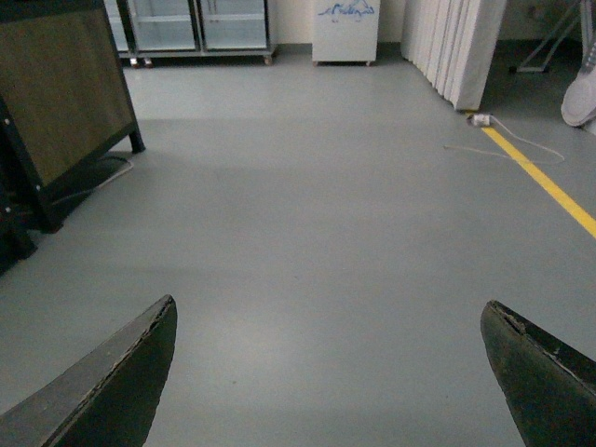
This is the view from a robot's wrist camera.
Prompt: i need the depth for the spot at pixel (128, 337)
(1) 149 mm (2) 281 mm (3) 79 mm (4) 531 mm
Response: 3

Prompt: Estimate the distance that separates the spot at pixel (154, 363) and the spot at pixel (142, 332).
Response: 9 mm

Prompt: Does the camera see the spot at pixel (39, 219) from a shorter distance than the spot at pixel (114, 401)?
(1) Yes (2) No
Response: 2

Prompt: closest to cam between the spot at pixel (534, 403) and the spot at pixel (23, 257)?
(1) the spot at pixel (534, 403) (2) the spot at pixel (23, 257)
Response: 1

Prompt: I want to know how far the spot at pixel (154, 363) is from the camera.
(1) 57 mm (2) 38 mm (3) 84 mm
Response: 3

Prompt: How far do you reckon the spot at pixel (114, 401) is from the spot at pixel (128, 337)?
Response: 13 mm

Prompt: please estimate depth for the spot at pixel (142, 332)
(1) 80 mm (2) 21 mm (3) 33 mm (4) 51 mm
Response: 1

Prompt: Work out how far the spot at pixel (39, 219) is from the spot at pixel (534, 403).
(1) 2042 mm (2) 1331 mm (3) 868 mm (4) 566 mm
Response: 2

